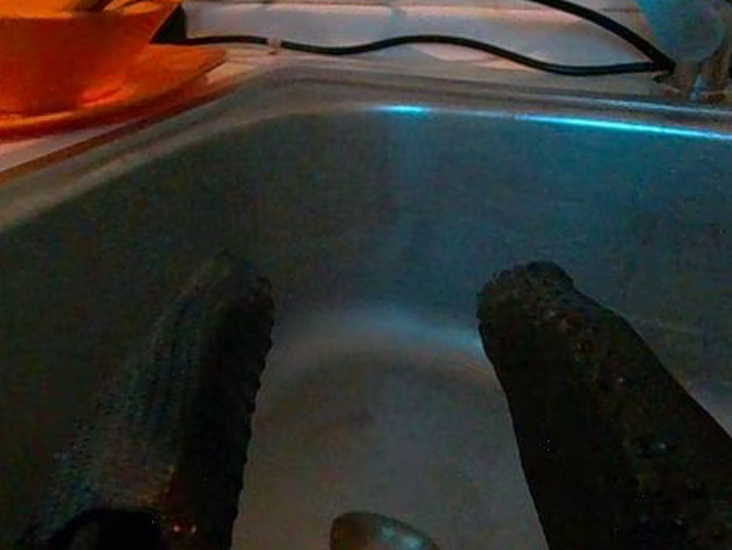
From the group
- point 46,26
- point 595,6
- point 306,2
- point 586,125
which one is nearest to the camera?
point 46,26

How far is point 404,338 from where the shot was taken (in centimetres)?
39.8

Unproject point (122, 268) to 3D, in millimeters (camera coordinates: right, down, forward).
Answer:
(-115, -3, 283)

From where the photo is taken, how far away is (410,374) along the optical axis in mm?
390

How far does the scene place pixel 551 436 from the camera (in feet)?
0.27

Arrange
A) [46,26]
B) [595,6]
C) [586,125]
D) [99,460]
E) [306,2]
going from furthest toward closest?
[306,2] → [595,6] → [586,125] → [46,26] → [99,460]

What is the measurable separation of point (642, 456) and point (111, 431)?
55 millimetres

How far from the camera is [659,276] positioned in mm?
333

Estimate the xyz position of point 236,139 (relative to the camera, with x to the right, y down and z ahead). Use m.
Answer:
(-0.073, -0.076, 0.334)

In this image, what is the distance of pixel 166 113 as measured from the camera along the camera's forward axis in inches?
13.39

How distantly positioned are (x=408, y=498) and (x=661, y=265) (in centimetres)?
18.1

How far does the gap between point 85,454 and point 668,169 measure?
12.46 inches

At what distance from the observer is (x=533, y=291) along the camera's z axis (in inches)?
3.62

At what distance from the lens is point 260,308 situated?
9.5 cm

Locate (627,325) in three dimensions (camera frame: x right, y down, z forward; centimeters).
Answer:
(3.4, 0.6, 8.1)

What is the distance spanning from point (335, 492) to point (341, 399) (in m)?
0.06

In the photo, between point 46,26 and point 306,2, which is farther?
point 306,2

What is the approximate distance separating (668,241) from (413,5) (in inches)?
9.11

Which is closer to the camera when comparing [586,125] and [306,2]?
[586,125]

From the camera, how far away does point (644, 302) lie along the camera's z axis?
342 millimetres

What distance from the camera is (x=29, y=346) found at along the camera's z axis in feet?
0.80

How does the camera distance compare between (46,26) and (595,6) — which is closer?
(46,26)

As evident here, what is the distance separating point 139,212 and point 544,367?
0.25 meters
